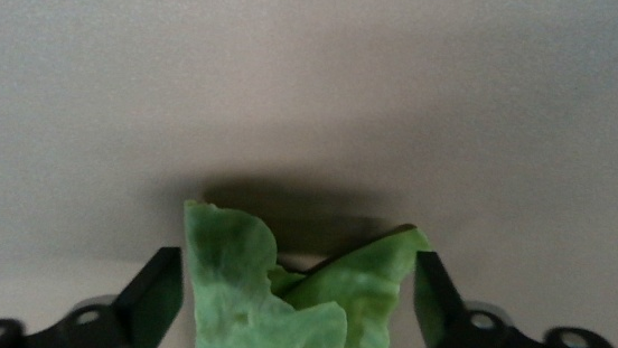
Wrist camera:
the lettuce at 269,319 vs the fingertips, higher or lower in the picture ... Lower
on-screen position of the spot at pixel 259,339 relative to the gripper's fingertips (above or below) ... Below
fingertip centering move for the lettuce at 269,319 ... Left: 8 millimeters, then down: 4 millimeters
